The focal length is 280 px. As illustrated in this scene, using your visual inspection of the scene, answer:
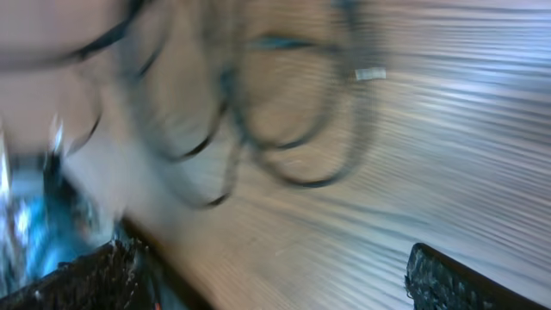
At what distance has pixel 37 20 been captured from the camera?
1.985 ft

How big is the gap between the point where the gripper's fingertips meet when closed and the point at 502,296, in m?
0.061

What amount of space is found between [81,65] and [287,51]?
51.5 centimetres

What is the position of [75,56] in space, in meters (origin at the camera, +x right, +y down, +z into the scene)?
(-0.403, -0.198, 0.563)

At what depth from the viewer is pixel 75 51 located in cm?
55.9

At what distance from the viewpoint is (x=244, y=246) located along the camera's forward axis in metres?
0.273

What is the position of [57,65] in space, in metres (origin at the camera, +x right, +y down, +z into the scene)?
(-0.504, -0.205, 0.645)

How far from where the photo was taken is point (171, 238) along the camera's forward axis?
372mm

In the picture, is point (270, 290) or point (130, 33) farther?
point (130, 33)

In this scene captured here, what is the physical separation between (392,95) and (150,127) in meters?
0.317

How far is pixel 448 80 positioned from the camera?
14.6 cm

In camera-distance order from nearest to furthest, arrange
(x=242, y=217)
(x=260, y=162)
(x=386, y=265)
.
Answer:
1. (x=386, y=265)
2. (x=260, y=162)
3. (x=242, y=217)

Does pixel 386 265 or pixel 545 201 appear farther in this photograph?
pixel 386 265

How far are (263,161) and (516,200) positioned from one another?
16.7cm

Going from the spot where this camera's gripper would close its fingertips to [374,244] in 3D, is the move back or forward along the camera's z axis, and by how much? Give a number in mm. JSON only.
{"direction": "forward", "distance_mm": 89}

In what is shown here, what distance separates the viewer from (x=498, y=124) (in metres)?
0.135

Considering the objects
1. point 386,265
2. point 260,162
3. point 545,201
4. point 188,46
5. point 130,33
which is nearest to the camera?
point 545,201

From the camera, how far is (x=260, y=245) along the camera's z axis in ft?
0.845

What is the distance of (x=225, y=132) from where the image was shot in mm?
272

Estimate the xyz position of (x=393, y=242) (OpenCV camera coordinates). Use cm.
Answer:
(7.6, 5.6, 17.5)

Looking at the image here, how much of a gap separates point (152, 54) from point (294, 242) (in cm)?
28.7

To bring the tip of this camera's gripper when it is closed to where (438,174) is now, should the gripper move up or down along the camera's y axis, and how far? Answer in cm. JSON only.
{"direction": "up", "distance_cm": 2.3}

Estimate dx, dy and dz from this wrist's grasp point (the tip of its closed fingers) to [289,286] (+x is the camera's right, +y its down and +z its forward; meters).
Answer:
(0.014, 0.079, 0.144)

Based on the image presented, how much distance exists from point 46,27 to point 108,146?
0.364m

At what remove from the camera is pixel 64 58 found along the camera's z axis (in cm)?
61.6

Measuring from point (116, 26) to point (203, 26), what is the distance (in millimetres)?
225

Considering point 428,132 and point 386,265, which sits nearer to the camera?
point 428,132
